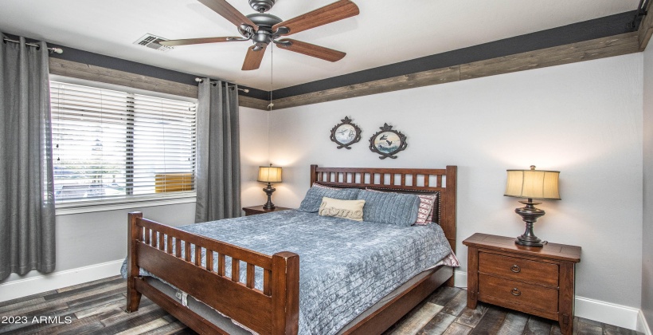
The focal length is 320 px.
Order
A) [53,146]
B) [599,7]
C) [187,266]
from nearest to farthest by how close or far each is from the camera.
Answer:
1. [187,266]
2. [599,7]
3. [53,146]

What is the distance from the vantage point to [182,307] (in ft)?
6.99

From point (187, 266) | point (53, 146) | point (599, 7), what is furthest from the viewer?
point (53, 146)

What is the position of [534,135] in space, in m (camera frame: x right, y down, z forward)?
(1.88, -0.28, 2.90)

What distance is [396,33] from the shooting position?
2895mm

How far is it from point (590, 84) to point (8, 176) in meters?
5.13

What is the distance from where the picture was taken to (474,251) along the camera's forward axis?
2785mm

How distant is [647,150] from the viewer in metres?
2.29

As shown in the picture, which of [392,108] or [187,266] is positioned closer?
[187,266]

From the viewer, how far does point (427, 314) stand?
2666mm

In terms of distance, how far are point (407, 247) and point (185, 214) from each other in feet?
9.84

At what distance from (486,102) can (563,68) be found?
0.65 metres

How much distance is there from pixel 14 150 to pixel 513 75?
15.3 ft

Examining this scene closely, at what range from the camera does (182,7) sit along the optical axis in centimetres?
243

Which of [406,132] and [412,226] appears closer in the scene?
[412,226]

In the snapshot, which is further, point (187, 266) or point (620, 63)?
point (620, 63)

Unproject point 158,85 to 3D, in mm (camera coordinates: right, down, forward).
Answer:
(-2068, -1002, 3938)

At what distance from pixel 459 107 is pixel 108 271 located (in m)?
4.18

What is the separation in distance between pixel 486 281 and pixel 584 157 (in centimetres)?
132

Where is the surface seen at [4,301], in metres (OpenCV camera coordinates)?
(-2.90, 1.20, 2.89)

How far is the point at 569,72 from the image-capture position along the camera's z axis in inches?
108

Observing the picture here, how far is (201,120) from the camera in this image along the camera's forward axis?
13.8ft

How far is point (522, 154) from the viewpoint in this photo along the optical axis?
9.71ft
